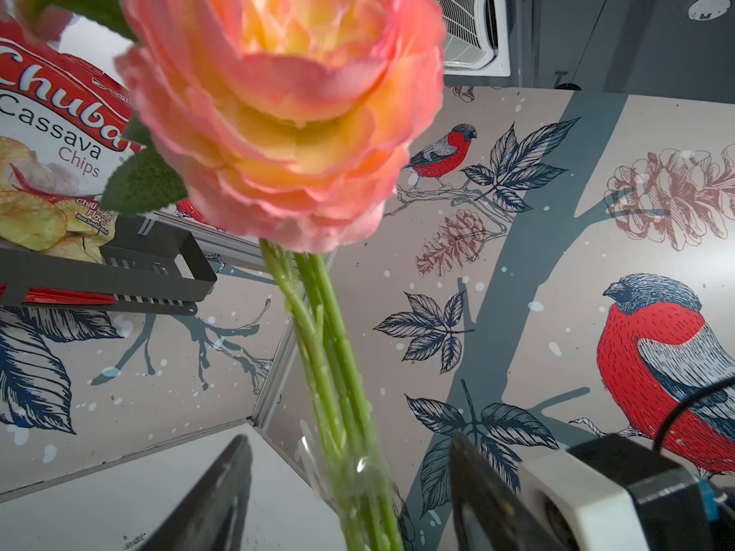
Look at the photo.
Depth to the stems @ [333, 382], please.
102 mm
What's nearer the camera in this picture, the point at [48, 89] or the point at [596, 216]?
The point at [48, 89]
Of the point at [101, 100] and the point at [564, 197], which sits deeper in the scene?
The point at [564, 197]
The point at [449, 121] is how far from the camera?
752 mm
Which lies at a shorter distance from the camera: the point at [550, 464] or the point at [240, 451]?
The point at [240, 451]
